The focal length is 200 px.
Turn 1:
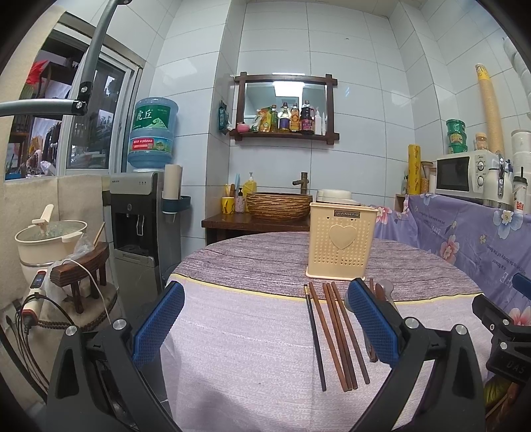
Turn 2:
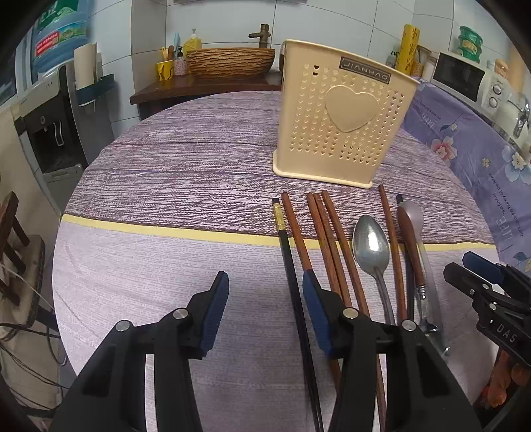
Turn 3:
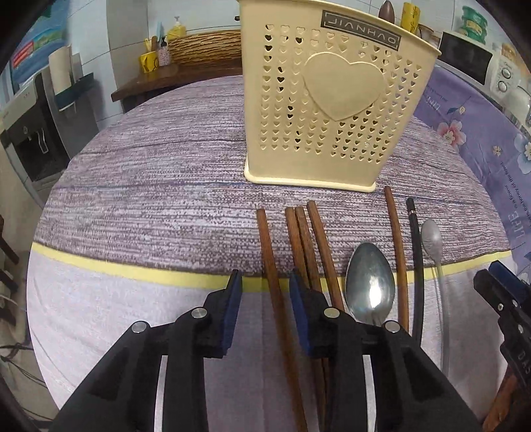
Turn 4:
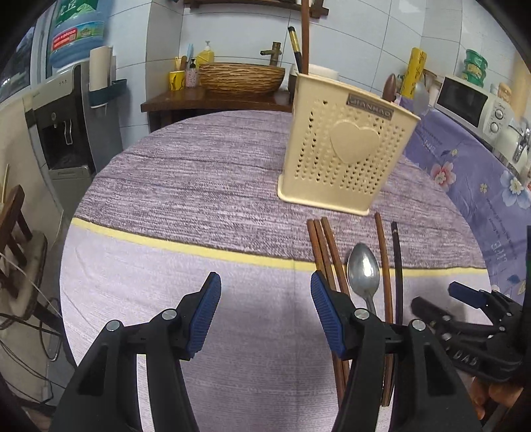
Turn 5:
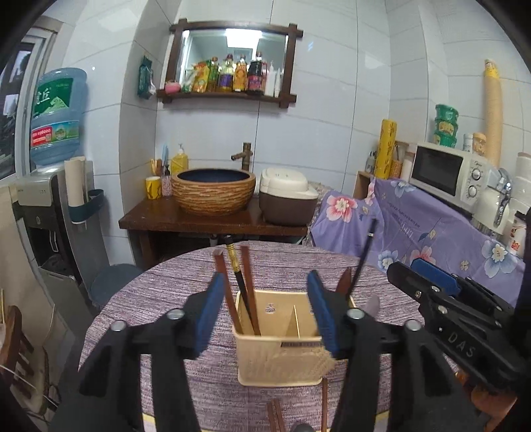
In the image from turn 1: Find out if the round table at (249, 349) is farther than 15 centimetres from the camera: Yes
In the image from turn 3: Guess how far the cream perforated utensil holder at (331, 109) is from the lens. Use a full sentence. The depth of the cream perforated utensil holder at (331, 109) is 11.9 centimetres.
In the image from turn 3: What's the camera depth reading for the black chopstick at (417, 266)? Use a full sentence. The black chopstick at (417, 266) appears at a camera distance of 13.5 centimetres.
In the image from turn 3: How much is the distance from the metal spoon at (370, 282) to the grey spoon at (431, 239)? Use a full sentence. Measured in 3D, the distance from the metal spoon at (370, 282) to the grey spoon at (431, 239) is 11.0 centimetres.
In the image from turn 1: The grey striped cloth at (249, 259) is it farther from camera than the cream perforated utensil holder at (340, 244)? Yes
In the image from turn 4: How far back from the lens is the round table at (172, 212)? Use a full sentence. Looking through the camera, the round table at (172, 212) is about 21.8 centimetres away.
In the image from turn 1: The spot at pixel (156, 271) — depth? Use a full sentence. Looking through the camera, the spot at pixel (156, 271) is about 89.7 centimetres away.
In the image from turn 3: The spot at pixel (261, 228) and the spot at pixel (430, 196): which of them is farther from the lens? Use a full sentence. Looking at the spot at pixel (261, 228) and the spot at pixel (430, 196), the one further back is the spot at pixel (430, 196).
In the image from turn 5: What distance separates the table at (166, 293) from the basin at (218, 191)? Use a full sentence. Going straight from the table at (166, 293) to the basin at (218, 191) covers 44.0 centimetres.
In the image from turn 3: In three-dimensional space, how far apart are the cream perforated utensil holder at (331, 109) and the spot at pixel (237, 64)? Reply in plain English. Straight-line distance, the cream perforated utensil holder at (331, 109) to the spot at pixel (237, 64): 64.2 centimetres.
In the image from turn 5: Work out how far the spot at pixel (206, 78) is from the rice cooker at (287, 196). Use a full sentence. The real-world distance between the spot at pixel (206, 78) and the rice cooker at (287, 196) is approximately 76.0 centimetres.
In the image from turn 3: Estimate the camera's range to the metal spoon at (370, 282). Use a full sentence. The camera is separated from the metal spoon at (370, 282) by 11.2 centimetres.
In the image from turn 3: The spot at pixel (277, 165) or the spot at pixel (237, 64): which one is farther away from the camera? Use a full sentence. Of the spot at pixel (277, 165) and the spot at pixel (237, 64), the more remote from the camera is the spot at pixel (237, 64).
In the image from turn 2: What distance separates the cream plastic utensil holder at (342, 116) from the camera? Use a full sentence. The cream plastic utensil holder at (342, 116) sits 17.2 centimetres from the camera.
